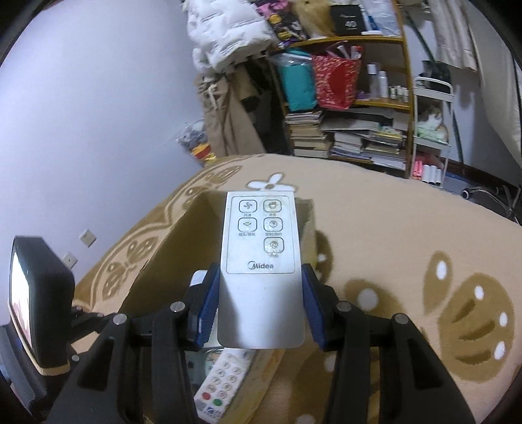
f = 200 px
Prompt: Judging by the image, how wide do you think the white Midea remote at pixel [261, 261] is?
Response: 4.6 cm

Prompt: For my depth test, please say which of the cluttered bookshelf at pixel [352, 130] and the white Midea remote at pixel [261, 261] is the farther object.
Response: the cluttered bookshelf

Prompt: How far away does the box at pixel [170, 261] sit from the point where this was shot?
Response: 21.0 cm

